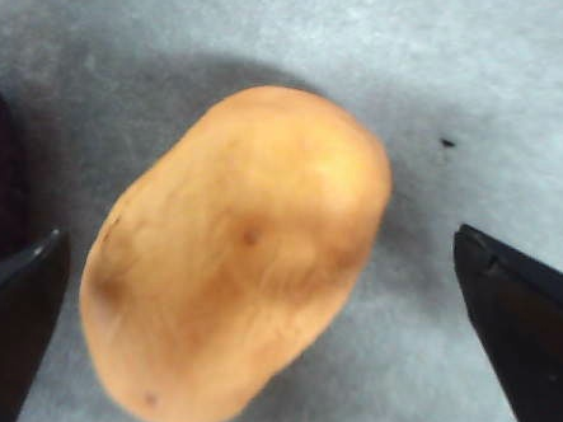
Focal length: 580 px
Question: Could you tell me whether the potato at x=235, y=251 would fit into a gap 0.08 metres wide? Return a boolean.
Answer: true

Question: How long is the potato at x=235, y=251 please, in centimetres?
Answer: That's around 8.9 centimetres.

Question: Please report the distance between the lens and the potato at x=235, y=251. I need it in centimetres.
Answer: That's 12.4 centimetres.

